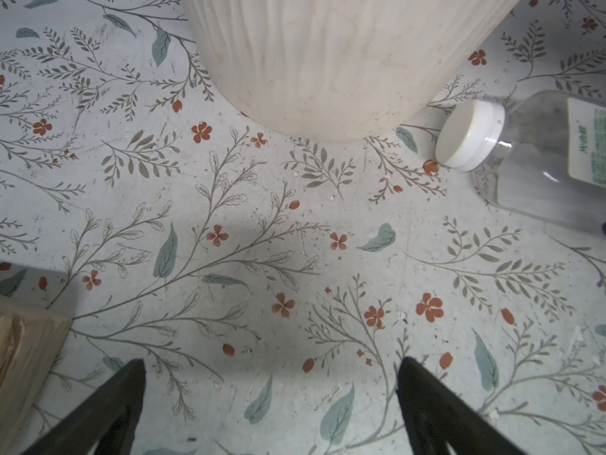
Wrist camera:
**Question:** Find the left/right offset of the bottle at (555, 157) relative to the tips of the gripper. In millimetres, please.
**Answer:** From here, 159 millimetres right.

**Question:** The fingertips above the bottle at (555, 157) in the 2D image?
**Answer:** No.

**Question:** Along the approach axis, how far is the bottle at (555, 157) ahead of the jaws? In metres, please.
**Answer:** Roughly 0.080 metres ahead of the tips.

